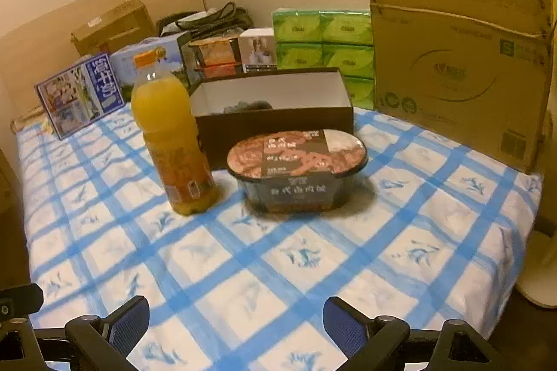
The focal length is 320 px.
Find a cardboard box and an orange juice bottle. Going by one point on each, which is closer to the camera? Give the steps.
Cardboard box: at (126, 24), depth ≈ 138.7 cm
Orange juice bottle: at (162, 112), depth ≈ 42.8 cm
Comparison: 42.8 < 138.7
Answer: orange juice bottle
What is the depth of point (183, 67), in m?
0.988
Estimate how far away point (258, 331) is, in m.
0.359
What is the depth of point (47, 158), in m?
0.883
